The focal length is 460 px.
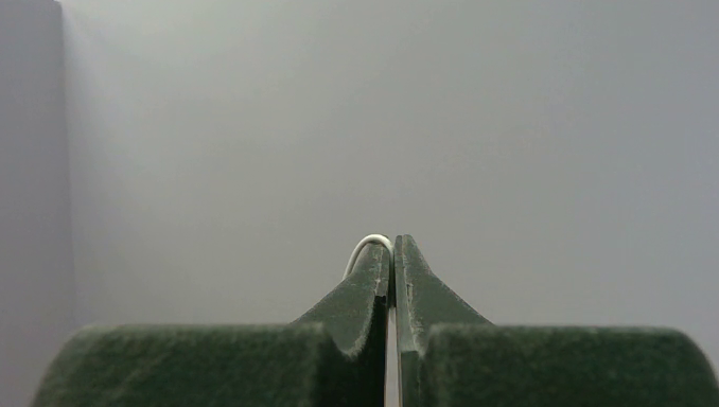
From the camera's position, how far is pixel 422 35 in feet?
1.954

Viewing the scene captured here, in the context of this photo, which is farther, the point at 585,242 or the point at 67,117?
the point at 67,117

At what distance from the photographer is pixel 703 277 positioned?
526 mm

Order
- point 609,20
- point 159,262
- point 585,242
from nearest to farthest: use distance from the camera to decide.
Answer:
point 609,20, point 585,242, point 159,262

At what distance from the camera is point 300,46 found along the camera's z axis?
2.170ft

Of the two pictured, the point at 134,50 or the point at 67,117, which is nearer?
the point at 134,50

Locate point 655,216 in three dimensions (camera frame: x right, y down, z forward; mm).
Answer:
(364, 16, 535)

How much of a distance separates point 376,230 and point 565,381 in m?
0.638

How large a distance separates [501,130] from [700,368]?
0.586m

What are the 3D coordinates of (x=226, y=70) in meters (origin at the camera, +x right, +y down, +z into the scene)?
(-0.201, -0.203, 0.714)

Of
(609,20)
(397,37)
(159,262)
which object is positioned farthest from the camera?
(159,262)

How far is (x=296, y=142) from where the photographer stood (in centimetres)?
69.2

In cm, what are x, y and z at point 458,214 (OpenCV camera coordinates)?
(13.6, 1.5, 62.1)

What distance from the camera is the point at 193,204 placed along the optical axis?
0.781 metres

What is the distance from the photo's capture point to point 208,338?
0.114 ft

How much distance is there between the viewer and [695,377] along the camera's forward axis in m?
0.030

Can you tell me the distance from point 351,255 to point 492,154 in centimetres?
25.3

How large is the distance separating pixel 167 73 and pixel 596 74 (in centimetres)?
63.7

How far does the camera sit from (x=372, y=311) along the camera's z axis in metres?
0.085

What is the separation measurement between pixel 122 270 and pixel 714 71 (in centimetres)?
95.2

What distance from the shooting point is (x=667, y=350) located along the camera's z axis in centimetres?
3.1

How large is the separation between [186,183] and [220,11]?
27.8 centimetres

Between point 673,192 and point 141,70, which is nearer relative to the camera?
point 673,192
